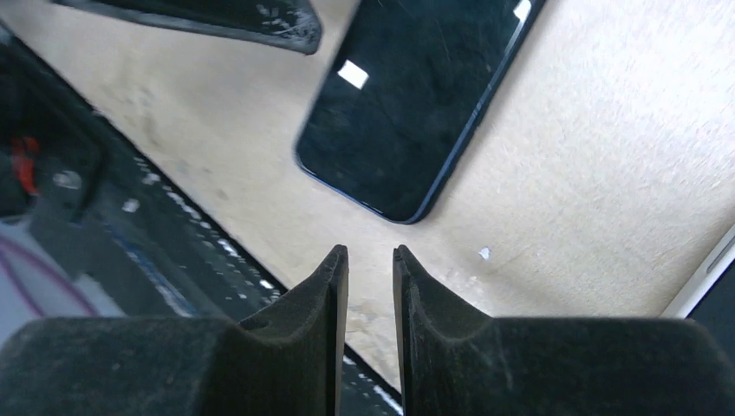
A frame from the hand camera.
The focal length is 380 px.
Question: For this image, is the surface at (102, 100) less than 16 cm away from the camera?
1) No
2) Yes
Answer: 1

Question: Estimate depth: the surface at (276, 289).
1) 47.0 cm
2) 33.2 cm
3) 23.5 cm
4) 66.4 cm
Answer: 3

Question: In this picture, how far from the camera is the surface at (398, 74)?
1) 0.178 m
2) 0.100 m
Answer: 1

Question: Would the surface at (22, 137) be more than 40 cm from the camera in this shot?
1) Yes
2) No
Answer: 2

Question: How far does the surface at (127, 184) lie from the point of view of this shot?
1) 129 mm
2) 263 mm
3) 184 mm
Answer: 2

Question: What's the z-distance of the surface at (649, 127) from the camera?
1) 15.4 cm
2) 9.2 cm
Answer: 1

